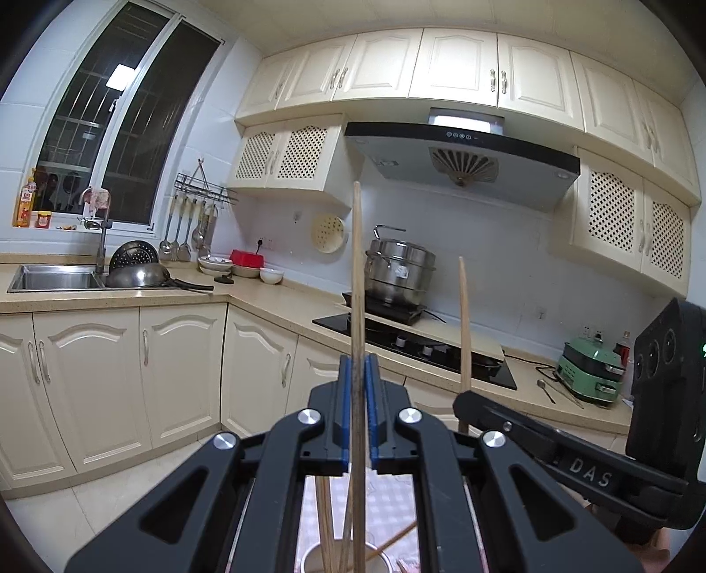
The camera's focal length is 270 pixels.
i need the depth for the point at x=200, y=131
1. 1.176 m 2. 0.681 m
1

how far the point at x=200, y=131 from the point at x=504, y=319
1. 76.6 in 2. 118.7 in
1

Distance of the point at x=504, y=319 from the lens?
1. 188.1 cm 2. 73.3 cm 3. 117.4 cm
3

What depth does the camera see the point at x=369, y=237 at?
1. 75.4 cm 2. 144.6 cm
2

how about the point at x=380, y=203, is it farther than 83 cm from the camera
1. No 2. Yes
2

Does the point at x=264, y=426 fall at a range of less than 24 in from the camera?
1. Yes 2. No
2

